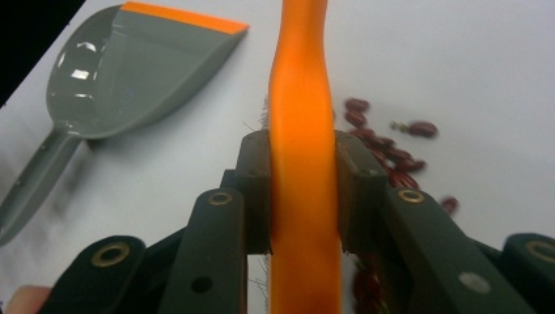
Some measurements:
Operator: I need to know: is the spot at pixel x=162, y=126 nearer the camera than the beans @ x=389, y=153 is?
[A] No [B] Yes
Robot: [A]
Operator: From where the camera sits, does the spot at pixel x=492, y=278 lie nearer than the spot at pixel x=242, y=83?
[A] Yes [B] No
Robot: [A]
Operator: Depth-wise, which is further back, the spot at pixel x=346, y=60 or the spot at pixel x=282, y=219?
[A] the spot at pixel x=282, y=219 [B] the spot at pixel x=346, y=60
Robot: [B]
Operator: Looking at this photo, would you say the spot at pixel x=186, y=24 is nearer to the camera than the spot at pixel x=21, y=177?
[A] Yes [B] No
Robot: [B]
Operator: Q: distance between the spot at pixel x=186, y=24 and the beans @ x=389, y=153?
[A] 12.8cm [B] 21.6cm [C] 36.4cm
Robot: [B]
